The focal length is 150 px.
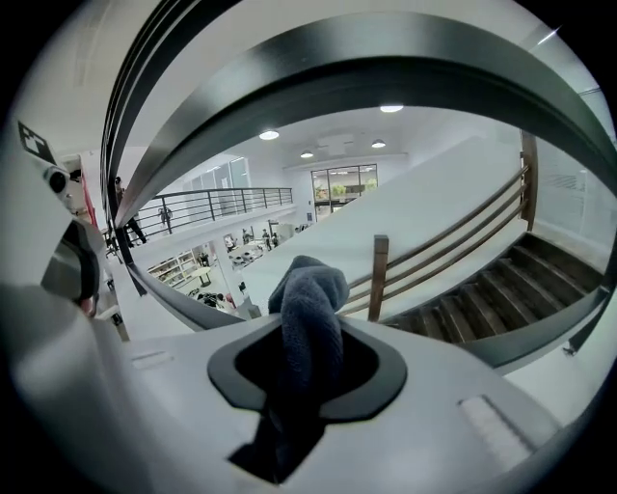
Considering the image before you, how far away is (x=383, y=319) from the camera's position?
5.403 ft

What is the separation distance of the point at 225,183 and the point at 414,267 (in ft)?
22.368

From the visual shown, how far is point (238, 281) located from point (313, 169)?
20.955 ft

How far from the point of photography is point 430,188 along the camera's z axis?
1144 millimetres

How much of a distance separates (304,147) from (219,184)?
4.190m

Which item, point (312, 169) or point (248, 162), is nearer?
point (248, 162)

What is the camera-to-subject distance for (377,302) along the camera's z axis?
1577 millimetres

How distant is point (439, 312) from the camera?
1241mm

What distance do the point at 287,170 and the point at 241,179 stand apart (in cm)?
298.1

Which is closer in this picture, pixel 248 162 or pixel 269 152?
pixel 248 162

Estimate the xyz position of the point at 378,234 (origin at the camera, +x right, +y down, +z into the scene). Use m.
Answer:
(0.681, -0.096, 1.454)

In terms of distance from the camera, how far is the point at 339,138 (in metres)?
4.802

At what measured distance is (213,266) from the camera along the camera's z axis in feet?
25.528

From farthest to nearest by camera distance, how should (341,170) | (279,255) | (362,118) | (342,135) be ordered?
(341,170), (342,135), (362,118), (279,255)

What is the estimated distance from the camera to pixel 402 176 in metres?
1.211

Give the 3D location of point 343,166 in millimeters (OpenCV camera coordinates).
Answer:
(1548, -3944, 6846)

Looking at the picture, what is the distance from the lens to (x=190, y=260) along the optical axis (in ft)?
22.496
